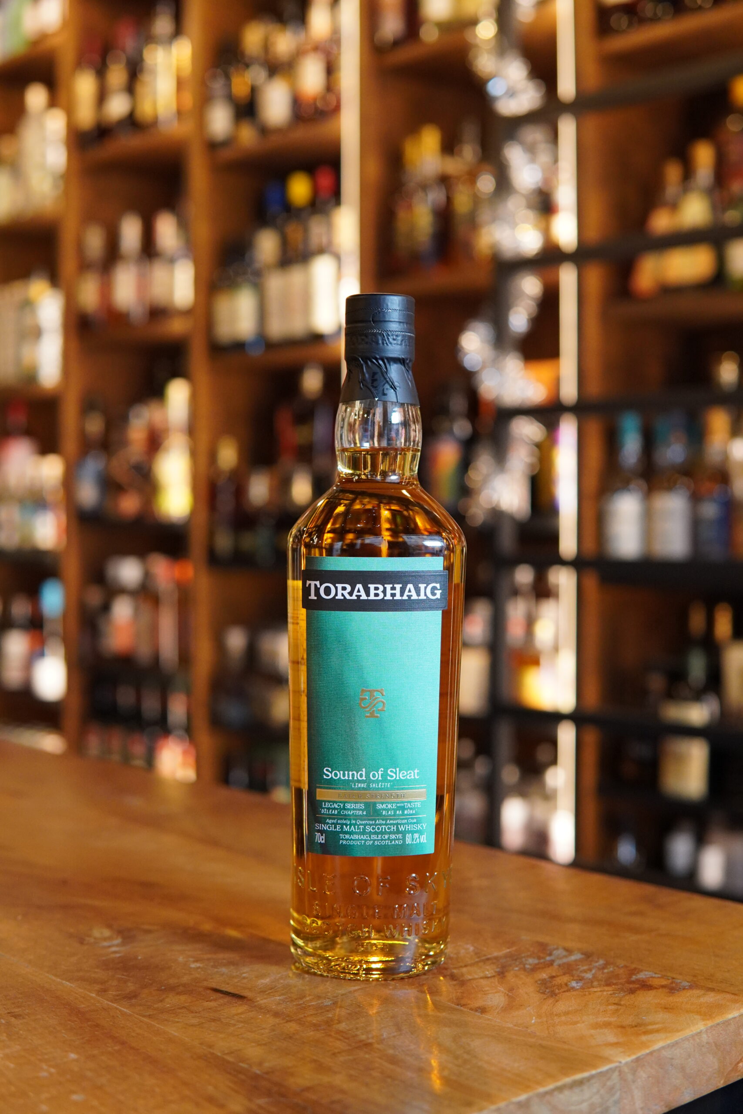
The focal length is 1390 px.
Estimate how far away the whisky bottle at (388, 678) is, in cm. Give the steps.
Edge pixels: (379, 293), (375, 978)
Actual size ~ 30.3 cm
Size in the image = sqrt((379 - 375)**2 + (978 - 293)**2) = 685 px
Distance from the camera = focal length * actual size / size in the image = 1390 * 30.3 / 685 = 61.5 cm
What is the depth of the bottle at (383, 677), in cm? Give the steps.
Edge pixels: (374, 293), (374, 979)
Actual size ~ 30.3 cm
Size in the image = 979 - 293 = 686 px
Distance from the camera = focal length * actual size / size in the image = 1390 * 30.3 / 686 = 61.4 cm
